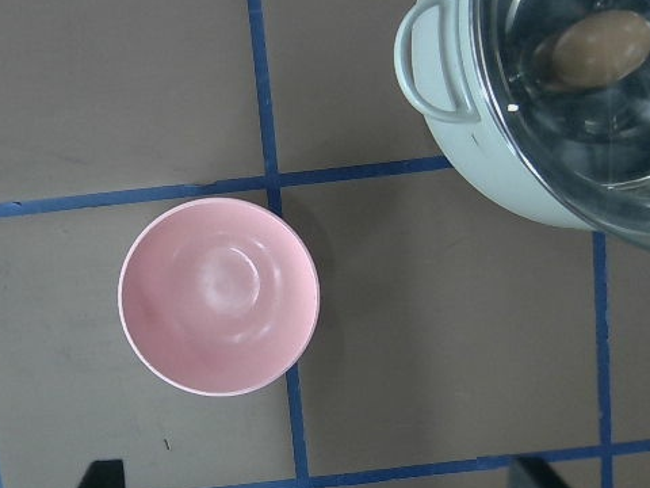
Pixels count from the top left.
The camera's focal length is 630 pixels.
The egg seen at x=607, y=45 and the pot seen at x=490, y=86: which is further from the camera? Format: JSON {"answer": "egg"}
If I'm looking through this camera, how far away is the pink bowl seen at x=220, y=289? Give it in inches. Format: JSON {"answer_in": 18.1}
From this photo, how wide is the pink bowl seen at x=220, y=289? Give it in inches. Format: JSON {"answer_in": 5.3}
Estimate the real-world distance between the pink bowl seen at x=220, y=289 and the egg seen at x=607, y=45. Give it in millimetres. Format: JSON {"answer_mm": 296}
